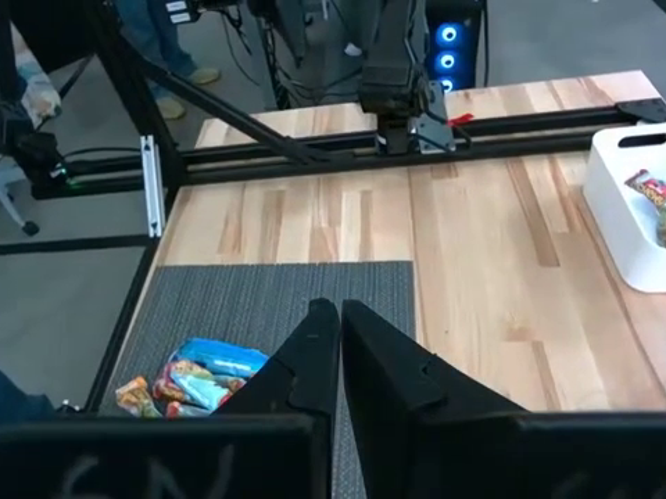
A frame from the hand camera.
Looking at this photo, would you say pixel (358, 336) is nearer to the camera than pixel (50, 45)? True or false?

true

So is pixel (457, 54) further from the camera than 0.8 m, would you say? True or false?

true

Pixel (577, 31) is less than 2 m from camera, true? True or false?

false

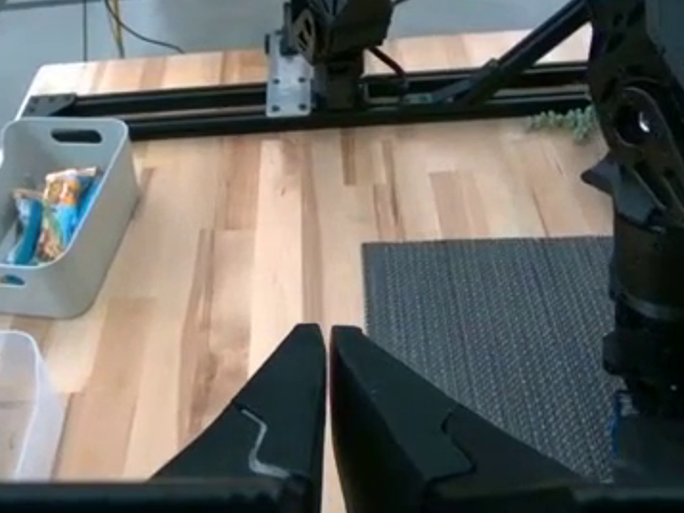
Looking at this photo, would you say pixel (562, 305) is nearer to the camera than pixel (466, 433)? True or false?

false

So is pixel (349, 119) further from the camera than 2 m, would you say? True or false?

false

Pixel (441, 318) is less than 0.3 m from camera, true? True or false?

false

